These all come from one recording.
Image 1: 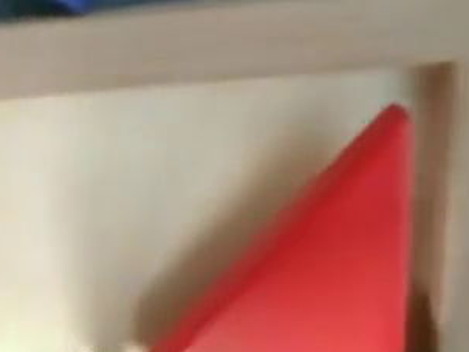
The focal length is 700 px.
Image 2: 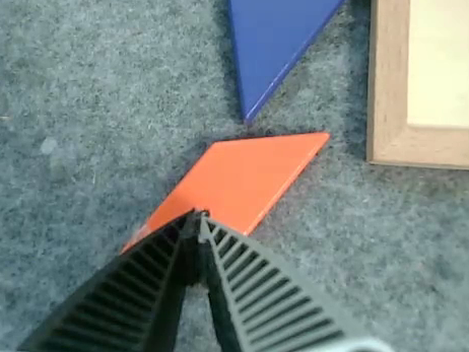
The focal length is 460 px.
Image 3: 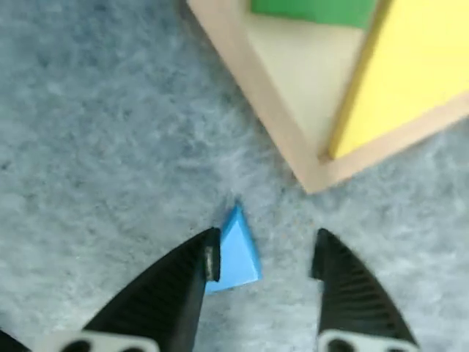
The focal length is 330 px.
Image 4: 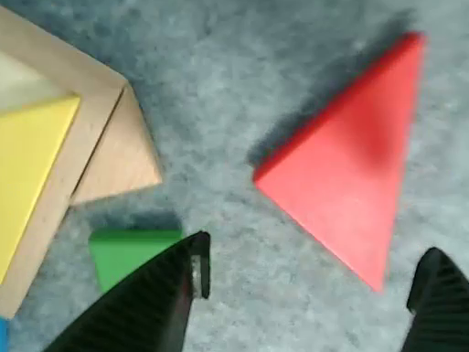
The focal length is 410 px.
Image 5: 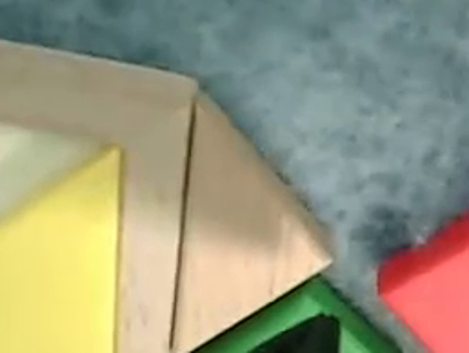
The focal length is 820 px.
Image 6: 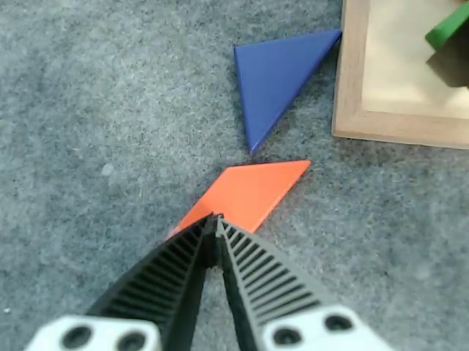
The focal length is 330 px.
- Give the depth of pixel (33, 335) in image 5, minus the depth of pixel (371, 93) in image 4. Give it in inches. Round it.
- 1 inch
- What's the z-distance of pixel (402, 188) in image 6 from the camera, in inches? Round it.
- about 5 inches
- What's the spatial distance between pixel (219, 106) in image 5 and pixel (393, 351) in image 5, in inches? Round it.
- about 2 inches
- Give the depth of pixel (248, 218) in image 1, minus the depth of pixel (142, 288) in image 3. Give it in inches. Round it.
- 1 inch
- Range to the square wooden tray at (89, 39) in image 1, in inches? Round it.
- about 4 inches
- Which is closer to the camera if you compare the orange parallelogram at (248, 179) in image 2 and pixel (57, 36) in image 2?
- the orange parallelogram at (248, 179) in image 2
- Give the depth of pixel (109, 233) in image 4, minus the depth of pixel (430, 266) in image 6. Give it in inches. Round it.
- 1 inch
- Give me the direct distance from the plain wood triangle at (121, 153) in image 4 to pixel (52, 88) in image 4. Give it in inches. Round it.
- about 1 inch
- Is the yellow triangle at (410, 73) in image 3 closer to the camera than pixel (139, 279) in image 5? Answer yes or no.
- yes
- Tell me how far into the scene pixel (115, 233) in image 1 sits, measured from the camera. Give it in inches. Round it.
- about 4 inches
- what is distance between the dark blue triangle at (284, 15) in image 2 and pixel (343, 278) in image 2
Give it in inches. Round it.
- about 3 inches
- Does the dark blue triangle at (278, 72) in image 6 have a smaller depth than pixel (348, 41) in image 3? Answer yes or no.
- no
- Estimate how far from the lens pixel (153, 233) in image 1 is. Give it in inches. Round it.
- about 4 inches
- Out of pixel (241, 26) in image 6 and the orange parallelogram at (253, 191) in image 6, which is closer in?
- the orange parallelogram at (253, 191) in image 6
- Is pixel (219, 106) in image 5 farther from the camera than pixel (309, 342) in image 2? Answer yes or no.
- yes
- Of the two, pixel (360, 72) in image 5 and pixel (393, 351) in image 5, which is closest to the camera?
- pixel (360, 72) in image 5
